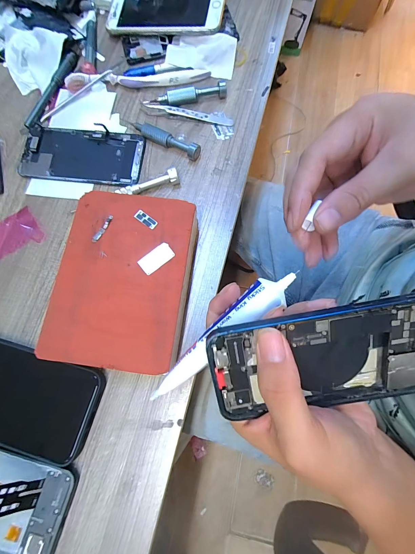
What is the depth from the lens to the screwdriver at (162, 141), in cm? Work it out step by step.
Edges: (130, 123), (199, 155)
Physical span parallel to the image plane: about 9.0 cm
Span in the image = sqrt((199 - 130)^2 + (155 - 123)^2) = 76 px
Focal length: about 260 px
Distance from the camera = focal length * physical span / span in the image = 260 * 9.0 / 76 = 30.8 cm
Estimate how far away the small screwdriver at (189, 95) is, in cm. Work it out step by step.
Edges: (143, 102), (226, 89)
Physical span parallel to the image plane: about 10.4 cm
Span in the image = sqrt((226 - 143)^2 + (102 - 89)^2) = 84 px
Distance from the camera = focal length * physical span / span in the image = 260 * 10.4 / 84 = 32.2 cm
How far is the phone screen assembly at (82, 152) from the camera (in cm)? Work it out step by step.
Edges: (23, 151), (142, 161)
Physical span parallel to the image plane: about 14.2 cm
Span in the image = sqrt((142 - 23)^2 + (161 - 151)^2) = 119 px
Distance from the camera = focal length * physical span / span in the image = 260 * 14.2 / 119 = 31.0 cm
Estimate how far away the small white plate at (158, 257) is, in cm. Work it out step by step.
Edges: (141, 269), (171, 248)
Physical span parallel to the image plane: about 3.3 cm
Span in the image = sqrt((171 - 141)^2 + (269 - 248)^2) = 37 px
Distance from the camera = focal length * physical span / span in the image = 260 * 3.3 / 37 = 23.2 cm
